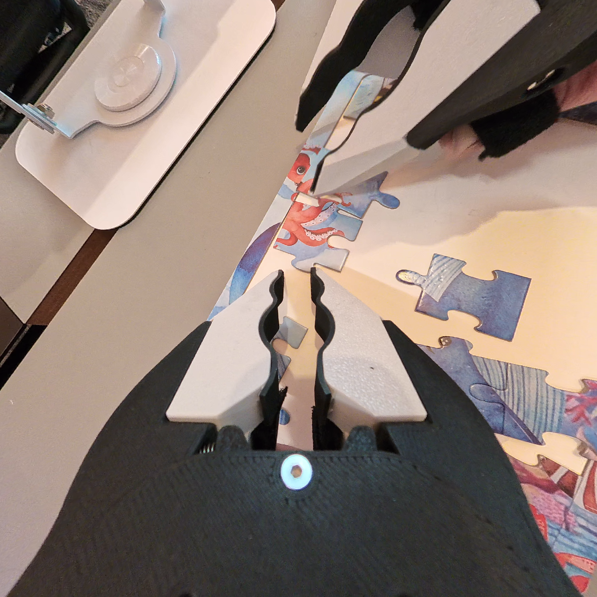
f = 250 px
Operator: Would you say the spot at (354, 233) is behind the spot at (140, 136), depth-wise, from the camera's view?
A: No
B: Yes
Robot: A
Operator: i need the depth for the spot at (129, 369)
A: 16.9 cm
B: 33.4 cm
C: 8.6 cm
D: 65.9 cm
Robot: A
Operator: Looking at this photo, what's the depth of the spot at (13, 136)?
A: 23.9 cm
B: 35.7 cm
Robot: A
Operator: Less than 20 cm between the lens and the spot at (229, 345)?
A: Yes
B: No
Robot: A
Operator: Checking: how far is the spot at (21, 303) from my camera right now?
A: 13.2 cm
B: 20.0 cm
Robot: B
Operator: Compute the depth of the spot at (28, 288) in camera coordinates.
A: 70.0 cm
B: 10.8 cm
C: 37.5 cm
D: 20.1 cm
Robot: D
